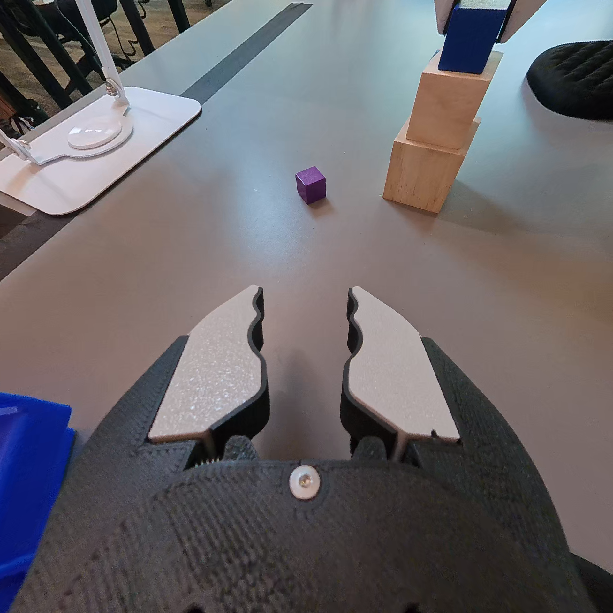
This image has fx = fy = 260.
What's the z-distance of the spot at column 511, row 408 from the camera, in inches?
about 5.8 inches
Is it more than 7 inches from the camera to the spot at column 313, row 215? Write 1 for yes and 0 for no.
1
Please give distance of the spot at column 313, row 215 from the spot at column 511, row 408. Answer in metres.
about 0.199 metres
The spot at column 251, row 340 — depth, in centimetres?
about 9.2 centimetres
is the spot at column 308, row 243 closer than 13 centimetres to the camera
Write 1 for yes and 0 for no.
0
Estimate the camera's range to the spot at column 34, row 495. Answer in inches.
about 4.8 inches
